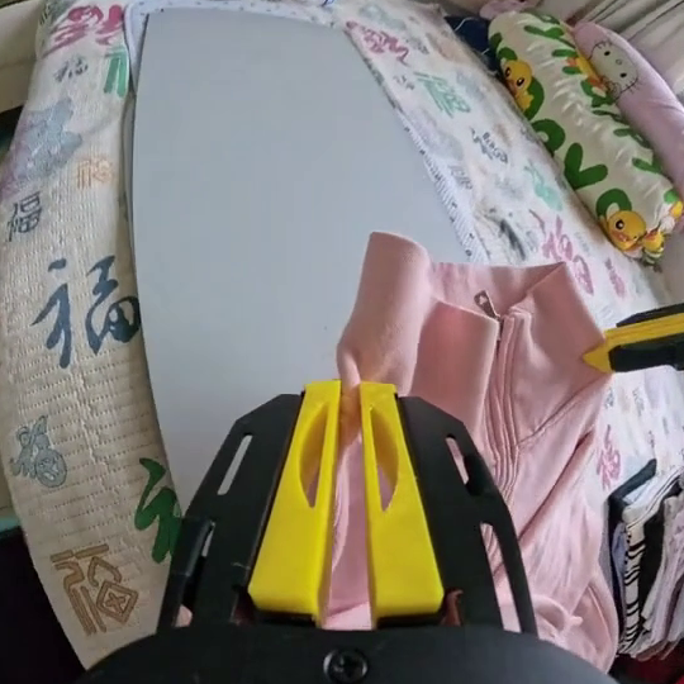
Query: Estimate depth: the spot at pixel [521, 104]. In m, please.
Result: 1.052m.
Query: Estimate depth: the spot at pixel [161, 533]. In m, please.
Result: 0.279m.
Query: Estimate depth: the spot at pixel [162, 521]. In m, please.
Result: 0.284m.
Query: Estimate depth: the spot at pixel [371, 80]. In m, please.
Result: 0.677m.
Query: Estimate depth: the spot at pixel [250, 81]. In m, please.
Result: 0.521m.
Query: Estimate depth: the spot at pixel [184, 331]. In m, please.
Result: 0.347m.
